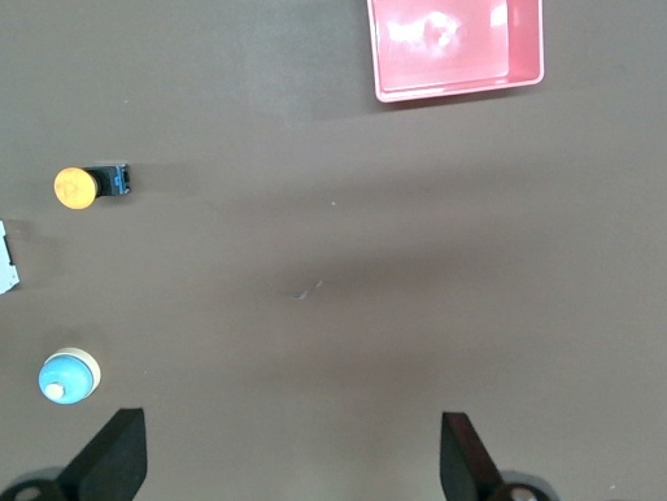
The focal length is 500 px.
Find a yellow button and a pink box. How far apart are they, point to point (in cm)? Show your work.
Yellow button: pixel (75, 187), depth ≈ 45.9 cm
Pink box: pixel (453, 20), depth ≈ 48.1 cm
Gap across the image ≈ 38.9 cm
Depth gap = 48.1 − 45.9 = 2.2 cm
Total distance = √(gap across the image² + depth gap²) = √(38.9² + 2.2²) = 39.0 cm
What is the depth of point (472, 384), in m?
0.587
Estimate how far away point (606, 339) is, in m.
0.566
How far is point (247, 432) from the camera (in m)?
0.614
